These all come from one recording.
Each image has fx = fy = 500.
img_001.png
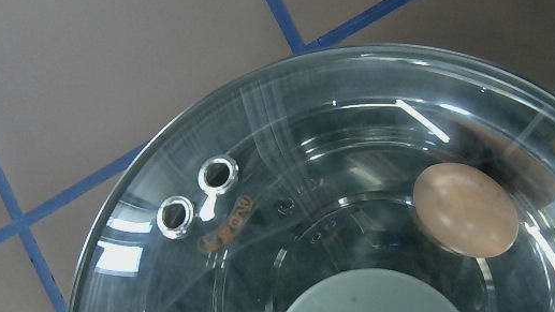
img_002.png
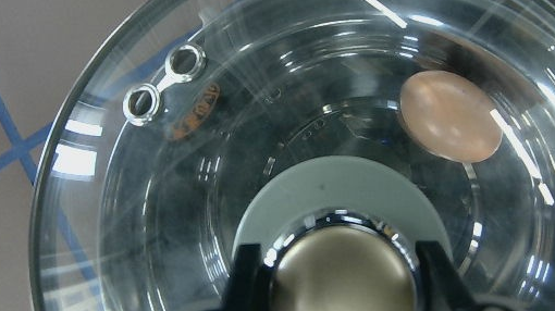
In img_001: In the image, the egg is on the right.
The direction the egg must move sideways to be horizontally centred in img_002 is left.
